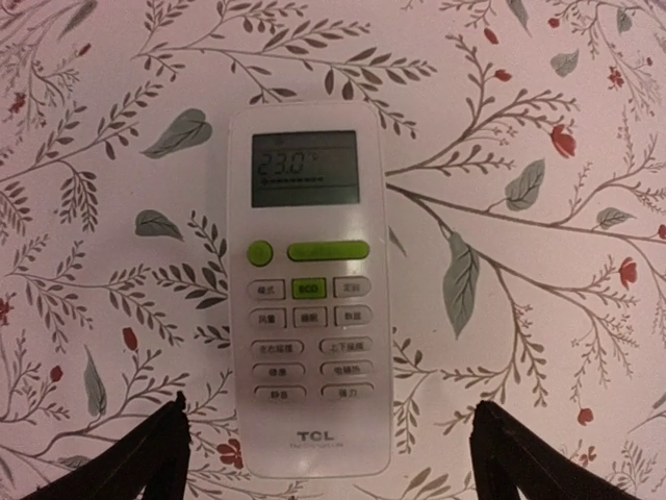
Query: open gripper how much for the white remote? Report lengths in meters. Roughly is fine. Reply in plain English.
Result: Roughly 0.05 m.
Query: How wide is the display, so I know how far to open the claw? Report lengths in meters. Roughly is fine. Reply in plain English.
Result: 0.04 m
